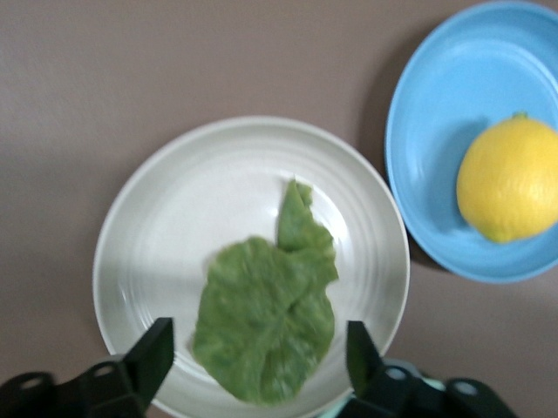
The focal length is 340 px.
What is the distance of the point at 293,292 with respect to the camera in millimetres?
223

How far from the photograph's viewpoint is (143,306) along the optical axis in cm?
20.4

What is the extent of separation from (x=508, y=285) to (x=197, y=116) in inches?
10.84

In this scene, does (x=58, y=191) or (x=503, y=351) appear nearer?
(x=58, y=191)

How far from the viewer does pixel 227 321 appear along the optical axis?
0.716 ft

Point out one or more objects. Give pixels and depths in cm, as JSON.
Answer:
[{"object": "round pale beige-pink plate", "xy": [174, 209], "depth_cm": 20.7}, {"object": "single lettuce leaf", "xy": [266, 323], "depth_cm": 22.1}]

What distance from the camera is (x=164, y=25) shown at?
208 mm

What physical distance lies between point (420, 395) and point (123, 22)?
0.243m

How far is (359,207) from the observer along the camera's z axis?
0.224 metres

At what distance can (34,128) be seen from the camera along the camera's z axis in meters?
0.197

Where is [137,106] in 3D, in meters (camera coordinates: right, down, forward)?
(-0.089, -0.066, 0.208)

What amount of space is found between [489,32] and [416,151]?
9.6cm

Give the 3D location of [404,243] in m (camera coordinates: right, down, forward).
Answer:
(0.079, 0.020, 0.217)

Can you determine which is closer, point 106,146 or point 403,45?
point 106,146

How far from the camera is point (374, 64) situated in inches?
9.26

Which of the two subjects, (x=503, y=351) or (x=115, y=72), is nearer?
(x=115, y=72)

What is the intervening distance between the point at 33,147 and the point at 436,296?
29.3cm

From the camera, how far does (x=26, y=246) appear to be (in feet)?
0.659
